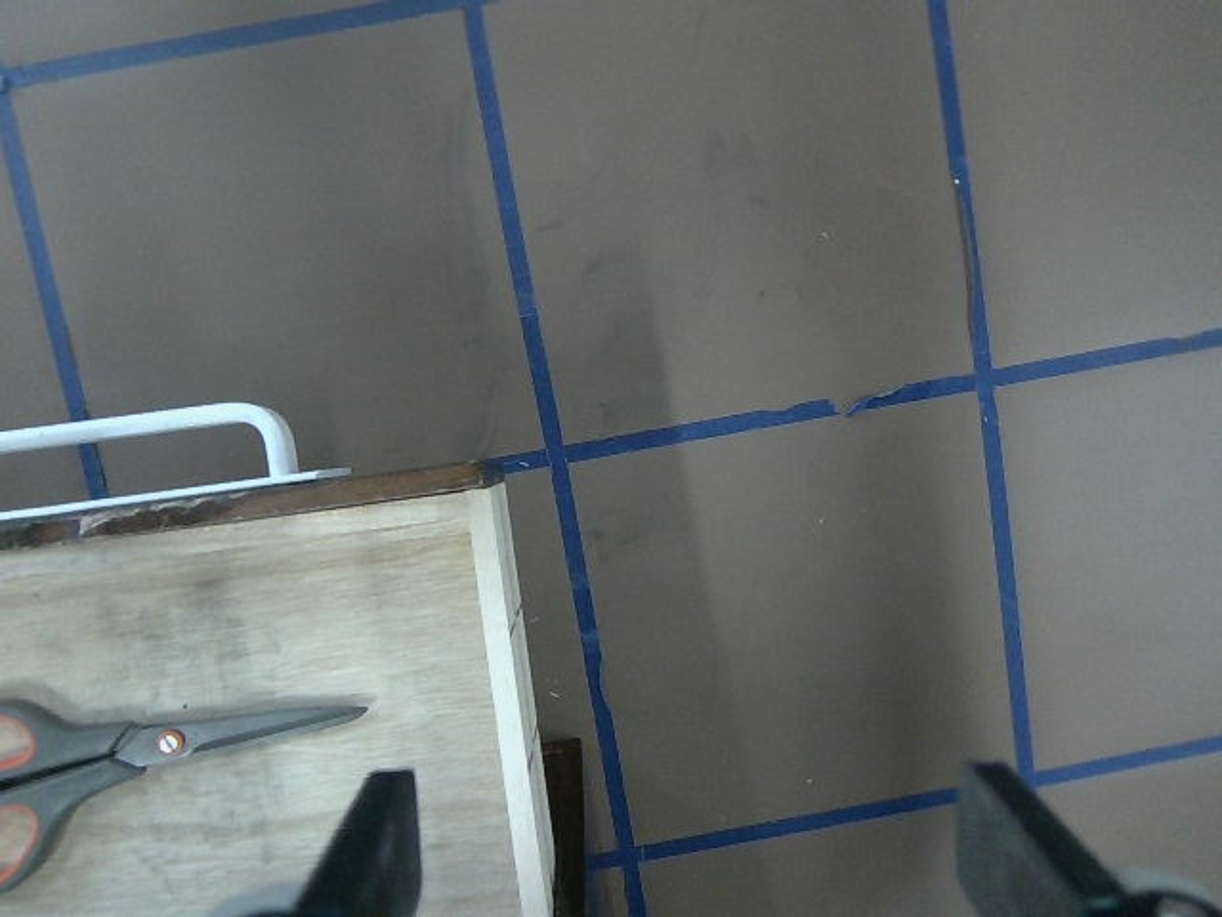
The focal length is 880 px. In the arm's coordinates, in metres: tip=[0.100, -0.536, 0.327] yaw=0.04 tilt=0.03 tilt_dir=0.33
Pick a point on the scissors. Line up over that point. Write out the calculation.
Scissors: pixel (58, 763)
Going straight down, the gripper lands at: (620, 515)
Error right in the image: about -0.235 m
Error up in the image: about -0.077 m
Image right, in the arm's axes = (cos(yaw), sin(yaw)) = (cos(0.04), sin(0.04)) = (0.999, 0.040)
Image up, in the arm's axes = (-sin(yaw), cos(yaw)) = (-0.040, 0.999)
Move = error right * image right + error up * image up = -0.235 * (0.999, 0.040) + (-0.077) * (-0.040, 0.999) = (-0.232, -0.086) m
Goal = tip + move = (0.100, -0.536) + (-0.232, -0.086) = (-0.132, -0.622) m
Distance to move = sqrt((-0.232)^2 + (-0.086)^2) = 0.247 m
Lined up before moving (within 0.02 m)? 0.247 >= 0.02, so no
